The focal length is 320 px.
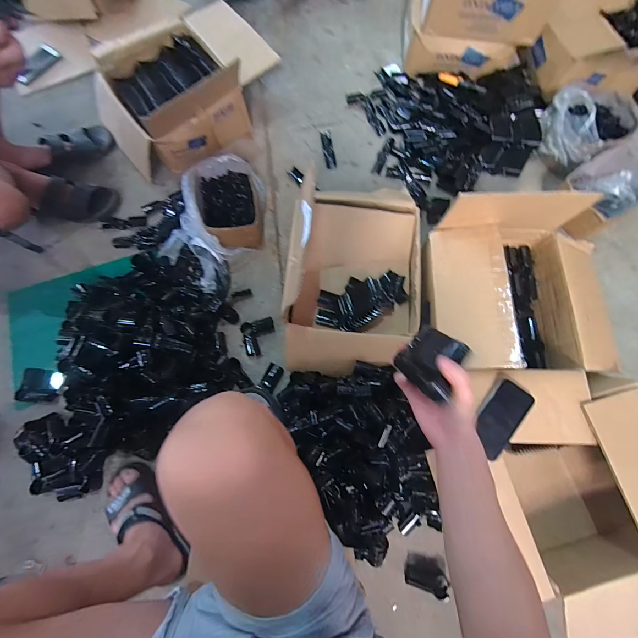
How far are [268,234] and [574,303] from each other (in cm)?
73.0

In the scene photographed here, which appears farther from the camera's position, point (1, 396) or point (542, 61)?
point (542, 61)

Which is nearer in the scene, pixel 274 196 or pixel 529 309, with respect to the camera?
pixel 529 309

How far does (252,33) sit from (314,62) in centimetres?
21.8

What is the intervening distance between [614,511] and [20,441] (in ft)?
4.198

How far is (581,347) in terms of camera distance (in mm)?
627

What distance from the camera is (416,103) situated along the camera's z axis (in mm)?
936

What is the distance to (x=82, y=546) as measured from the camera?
2.225ft

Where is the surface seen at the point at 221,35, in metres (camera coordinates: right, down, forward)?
(-0.270, -0.790, 0.883)

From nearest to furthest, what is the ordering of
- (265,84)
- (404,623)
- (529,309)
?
(404,623), (529,309), (265,84)

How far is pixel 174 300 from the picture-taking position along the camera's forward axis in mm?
778

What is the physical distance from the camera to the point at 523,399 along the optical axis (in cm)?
59.2

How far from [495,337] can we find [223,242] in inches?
25.25

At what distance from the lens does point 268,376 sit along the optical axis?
2.518 feet

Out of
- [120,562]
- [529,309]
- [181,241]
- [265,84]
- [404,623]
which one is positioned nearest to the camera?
[120,562]

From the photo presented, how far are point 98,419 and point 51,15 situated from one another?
1.385 metres

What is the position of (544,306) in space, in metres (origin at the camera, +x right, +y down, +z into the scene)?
(0.514, -0.029, 0.723)

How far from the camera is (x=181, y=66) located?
904 mm

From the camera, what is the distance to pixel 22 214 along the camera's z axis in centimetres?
62.1

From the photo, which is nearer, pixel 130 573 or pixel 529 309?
pixel 130 573

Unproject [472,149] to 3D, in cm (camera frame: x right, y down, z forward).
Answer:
(41.7, -46.2, 86.4)

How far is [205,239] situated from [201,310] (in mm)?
173

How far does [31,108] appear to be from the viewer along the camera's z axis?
40.72 inches
